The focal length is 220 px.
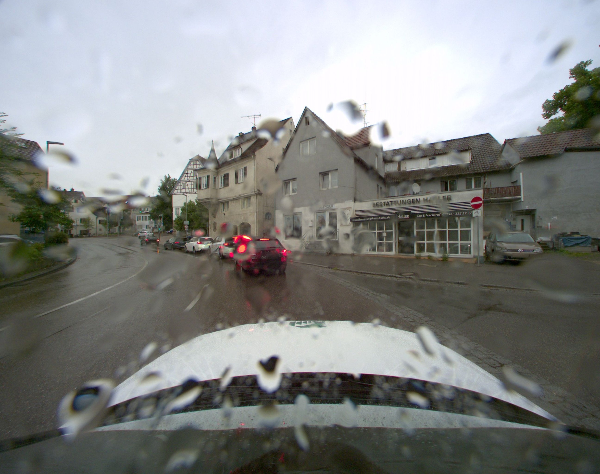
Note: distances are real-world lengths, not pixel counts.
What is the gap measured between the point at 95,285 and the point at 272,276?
19.5 feet

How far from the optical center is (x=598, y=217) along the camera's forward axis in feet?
52.5

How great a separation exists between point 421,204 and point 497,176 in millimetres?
12253

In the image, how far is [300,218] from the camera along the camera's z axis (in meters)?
18.9

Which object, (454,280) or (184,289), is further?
(454,280)

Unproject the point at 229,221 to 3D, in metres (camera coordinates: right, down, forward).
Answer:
(-8.35, -1.58, 25.22)

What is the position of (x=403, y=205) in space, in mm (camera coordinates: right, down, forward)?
(6141, -1840, 13834)

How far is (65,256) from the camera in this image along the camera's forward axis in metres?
14.9

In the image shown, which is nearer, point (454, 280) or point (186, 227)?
point (454, 280)

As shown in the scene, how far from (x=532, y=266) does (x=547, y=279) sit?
131 inches

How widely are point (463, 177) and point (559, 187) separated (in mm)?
6156

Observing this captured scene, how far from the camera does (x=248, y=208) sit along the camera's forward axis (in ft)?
75.5

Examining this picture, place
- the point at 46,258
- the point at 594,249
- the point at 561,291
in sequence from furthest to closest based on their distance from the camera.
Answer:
the point at 594,249, the point at 46,258, the point at 561,291

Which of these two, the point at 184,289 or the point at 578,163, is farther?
the point at 578,163

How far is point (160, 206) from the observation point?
2700 inches

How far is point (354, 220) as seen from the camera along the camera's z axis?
1496 centimetres

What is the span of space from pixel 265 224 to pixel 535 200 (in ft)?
74.8

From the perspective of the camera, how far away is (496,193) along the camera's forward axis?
61.4 feet

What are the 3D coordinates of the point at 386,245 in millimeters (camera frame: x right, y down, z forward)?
(5157, 595, 14111)

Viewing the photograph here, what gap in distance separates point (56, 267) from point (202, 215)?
2530 cm

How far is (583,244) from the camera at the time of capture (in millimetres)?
14524

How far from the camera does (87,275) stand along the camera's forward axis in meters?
9.65

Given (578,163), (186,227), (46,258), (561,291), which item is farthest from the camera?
(186,227)
